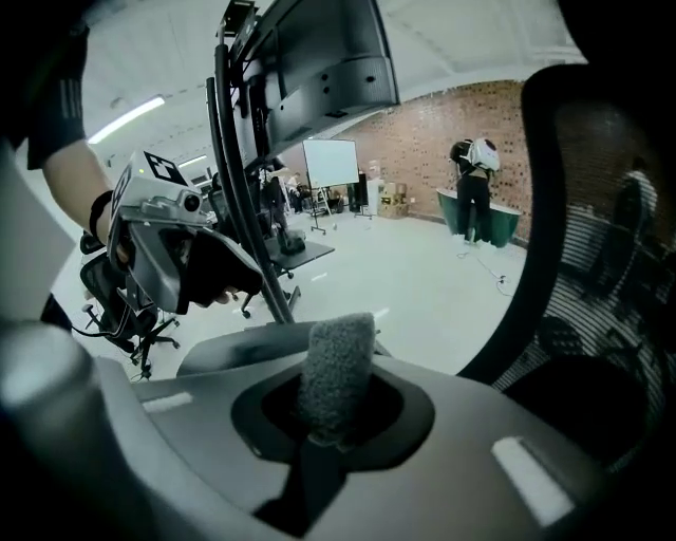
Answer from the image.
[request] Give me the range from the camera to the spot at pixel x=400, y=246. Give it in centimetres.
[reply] 208.9 cm
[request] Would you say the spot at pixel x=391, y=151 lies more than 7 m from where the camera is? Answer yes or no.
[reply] no
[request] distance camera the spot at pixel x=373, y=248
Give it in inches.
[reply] 84.0 in
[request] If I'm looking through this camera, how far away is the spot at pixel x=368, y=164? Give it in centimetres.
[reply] 375.8 cm
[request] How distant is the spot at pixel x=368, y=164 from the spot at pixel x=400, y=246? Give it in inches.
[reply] 118.9 in
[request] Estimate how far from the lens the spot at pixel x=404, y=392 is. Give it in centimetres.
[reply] 6.5 cm
